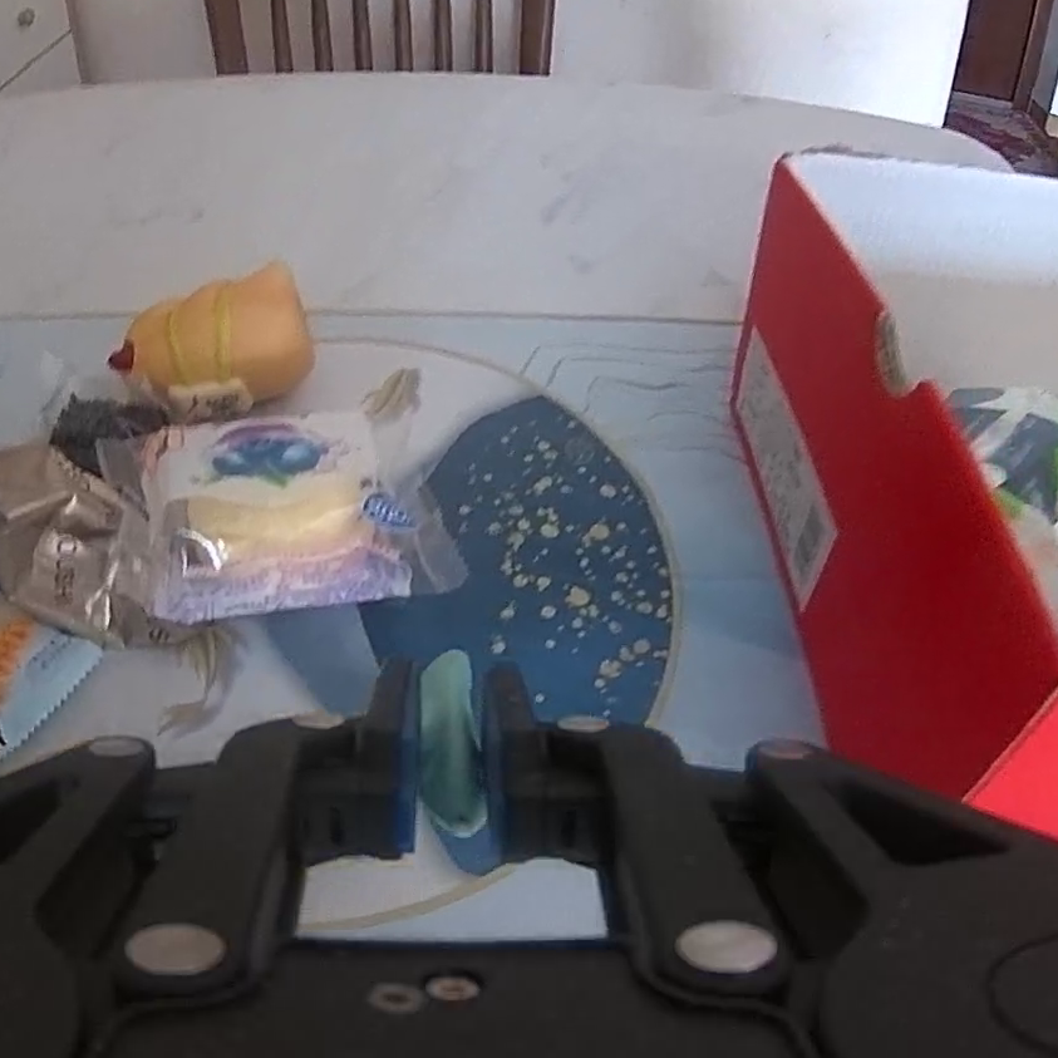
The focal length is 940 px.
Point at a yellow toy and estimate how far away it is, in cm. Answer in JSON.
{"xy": [221, 349], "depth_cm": 32.6}
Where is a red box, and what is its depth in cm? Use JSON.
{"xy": [884, 315], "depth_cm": 21.8}
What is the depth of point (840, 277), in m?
0.240
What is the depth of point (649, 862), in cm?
6.8
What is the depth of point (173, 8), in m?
1.162
